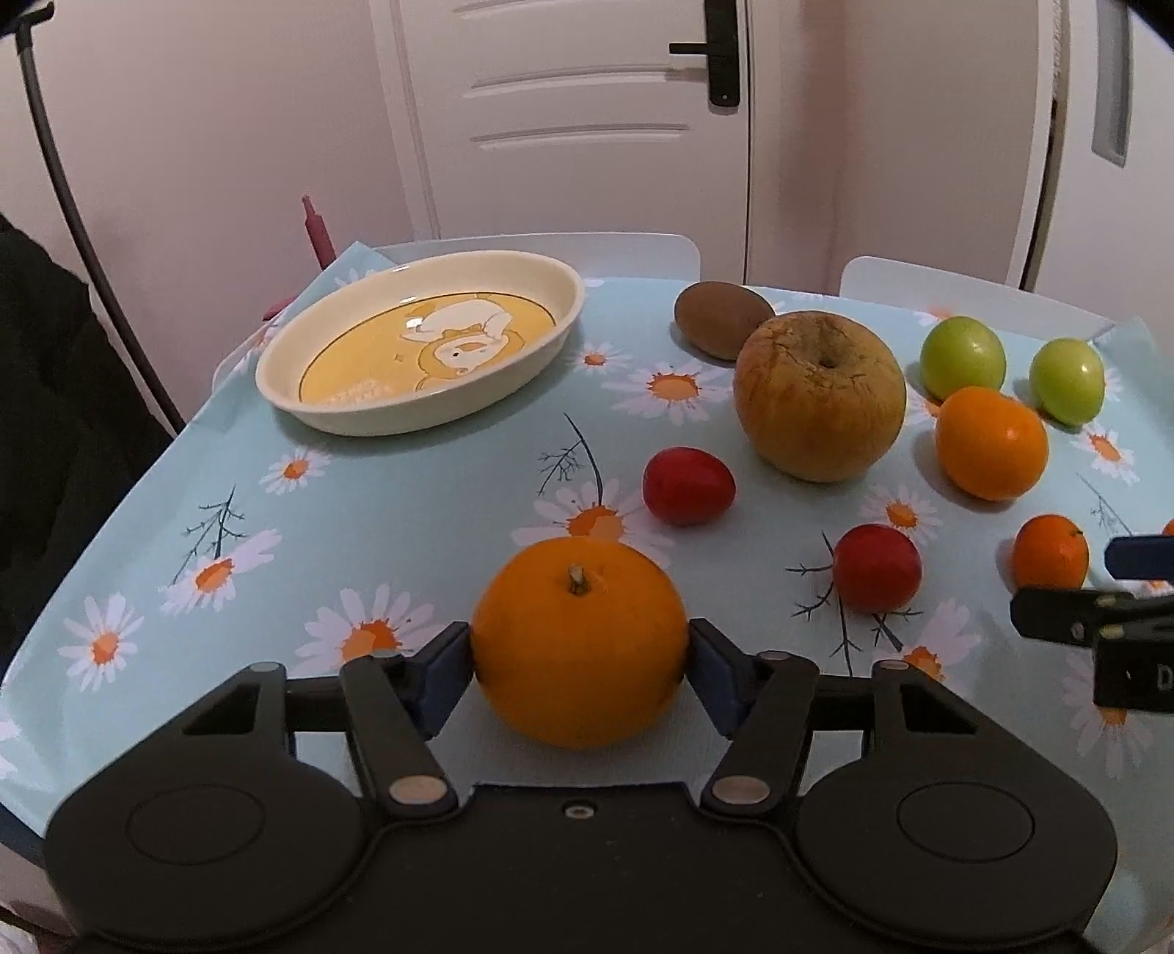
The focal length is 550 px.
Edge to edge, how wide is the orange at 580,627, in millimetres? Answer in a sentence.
A grasp on the orange at 580,627 requires a jaw opening of about 54 mm.

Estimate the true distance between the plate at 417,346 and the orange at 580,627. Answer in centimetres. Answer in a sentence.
The 3D distance between the plate at 417,346 and the orange at 580,627 comes to 25.9 cm.

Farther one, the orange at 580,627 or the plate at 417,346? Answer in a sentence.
Between the orange at 580,627 and the plate at 417,346, the more distant from the lens is the plate.

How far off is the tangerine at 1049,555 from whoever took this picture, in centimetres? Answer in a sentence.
The estimated depth of the tangerine at 1049,555 from the camera is 15.3 cm.

